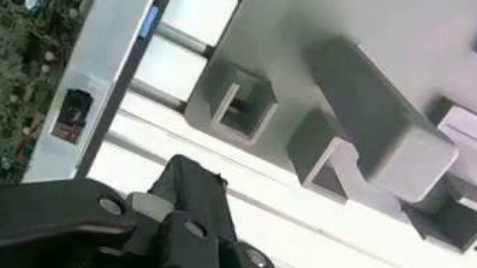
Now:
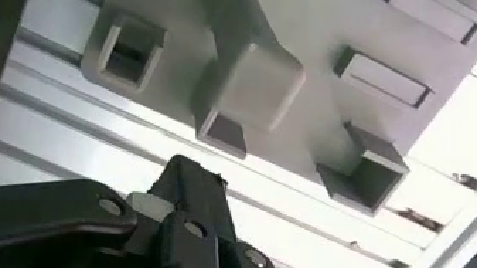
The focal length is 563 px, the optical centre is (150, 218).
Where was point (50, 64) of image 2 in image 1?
[157, 112]
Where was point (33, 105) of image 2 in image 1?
[137, 150]
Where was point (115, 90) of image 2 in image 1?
[216, 136]
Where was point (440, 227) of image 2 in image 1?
out of view
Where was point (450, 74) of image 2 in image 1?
out of view
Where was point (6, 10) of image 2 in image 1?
hidden
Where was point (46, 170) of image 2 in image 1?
hidden
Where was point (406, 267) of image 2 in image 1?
out of view
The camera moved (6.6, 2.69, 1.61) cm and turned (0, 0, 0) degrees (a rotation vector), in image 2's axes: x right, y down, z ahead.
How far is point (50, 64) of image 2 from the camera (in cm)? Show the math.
In image 1: (157, 112)
Lens distortion: small
With the camera's turn undone = (157, 112) rotated by (0, 0, 0) degrees = (157, 112)
Shift in x = 157 - 50 = 107 px
Pixels from centre = 157 - 150 = 7 px
Depth = (focal length * move right - pixels from centre * move ahead) / shift = (563 * 6.6 - 7 * 1.61) / 107 = (3715.8 - 11.27) / 107 = 3704.53 / 107 = 34.6 cm
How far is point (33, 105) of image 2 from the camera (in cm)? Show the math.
In image 1: (137, 150)
Lens distortion: small
With the camera's turn undone = (137, 150) rotated by (0, 0, 0) degrees = (137, 150)
Shift in x = 137 - 33 = 104 px
Pixels from centre = 137 - 150 = -13 px
Depth = (focal length * move right - pixels from centre * move ahead) / shift = (563 * 6.6 - (-13) * 1.61) / 104 = (3715.8 - (-20.93)) / 104 = 3736.73 / 104 = 35.9 cm
